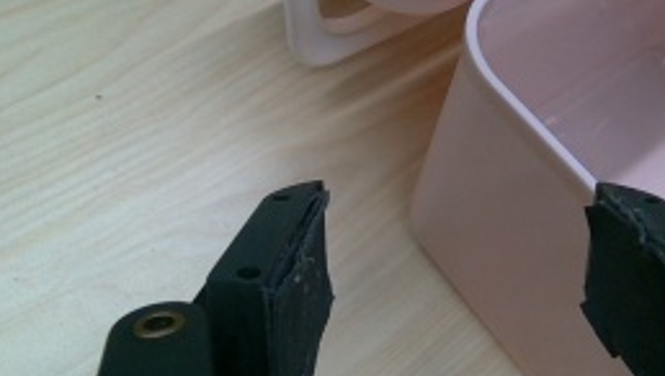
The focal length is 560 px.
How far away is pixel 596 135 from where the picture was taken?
28.2cm

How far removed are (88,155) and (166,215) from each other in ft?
0.149

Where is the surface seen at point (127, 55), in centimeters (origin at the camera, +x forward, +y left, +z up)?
(29.1, 9.8, 6.5)

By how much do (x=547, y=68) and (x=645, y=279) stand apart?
0.182 m

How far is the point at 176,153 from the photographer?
0.880 ft

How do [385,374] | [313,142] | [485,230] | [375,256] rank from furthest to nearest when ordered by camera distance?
[313,142]
[375,256]
[385,374]
[485,230]

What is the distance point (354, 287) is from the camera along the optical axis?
0.243 m

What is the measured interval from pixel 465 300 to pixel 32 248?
18.0 cm

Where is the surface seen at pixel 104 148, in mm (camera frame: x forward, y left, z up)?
(268, 100, 18)

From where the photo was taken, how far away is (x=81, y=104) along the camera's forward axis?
0.910 feet

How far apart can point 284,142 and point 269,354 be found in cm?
20.4

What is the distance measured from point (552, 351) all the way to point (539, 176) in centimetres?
8.4

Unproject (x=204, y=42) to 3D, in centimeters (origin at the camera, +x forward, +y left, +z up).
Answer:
(29.7, 6.3, 7.4)

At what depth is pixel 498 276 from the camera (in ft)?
0.639

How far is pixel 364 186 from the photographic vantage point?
0.265 metres

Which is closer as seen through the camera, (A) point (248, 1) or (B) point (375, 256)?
(B) point (375, 256)

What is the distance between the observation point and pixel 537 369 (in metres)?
0.211

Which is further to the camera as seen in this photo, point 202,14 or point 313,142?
point 202,14

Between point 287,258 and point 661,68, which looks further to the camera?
point 661,68

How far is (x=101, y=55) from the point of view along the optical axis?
0.290 meters

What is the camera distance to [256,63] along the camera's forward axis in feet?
0.962

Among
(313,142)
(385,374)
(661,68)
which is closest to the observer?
(385,374)

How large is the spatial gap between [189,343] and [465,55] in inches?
4.21
